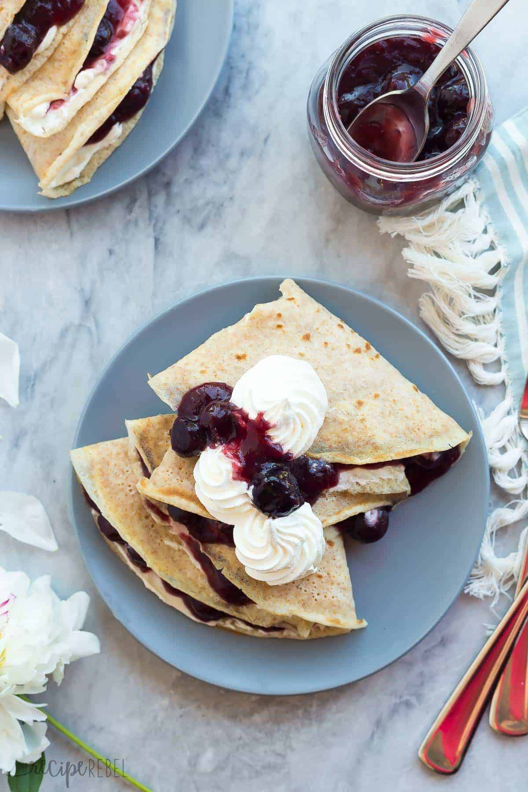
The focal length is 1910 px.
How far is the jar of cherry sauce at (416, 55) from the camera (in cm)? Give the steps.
Opposite edges: (401, 14), (401, 213)
Physical span ≈ 9.7 cm
Apparent span = 213 - 14 = 199 px
Distance = focal length · physical span / apparent span = 1910 · 9.7 / 199 = 93.1 cm
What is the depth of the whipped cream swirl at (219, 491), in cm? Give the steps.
Opposite edges: (201, 453), (242, 518)
Physical span ≈ 3.7 cm
Apparent span = √((242 - 201)² + (518 - 453)²) = 77 px
Distance = focal length · physical span / apparent span = 1910 · 3.7 / 77 = 91.8 cm
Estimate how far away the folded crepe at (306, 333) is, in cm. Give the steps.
Opposite edges: (279, 284), (465, 445)
Physical span ≈ 12.1 cm
Apparent span = √((465 - 279)² + (445 - 284)²) = 246 px
Distance = focal length · physical span / apparent span = 1910 · 12.1 / 246 = 93.9 cm
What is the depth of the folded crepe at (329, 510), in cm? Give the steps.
Opposite edges: (128, 432), (410, 492)
Physical span ≈ 14.1 cm
Apparent span = √((410 - 128)² + (492 - 432)²) = 288 px
Distance = focal length · physical span / apparent span = 1910 · 14.1 / 288 = 93.5 cm
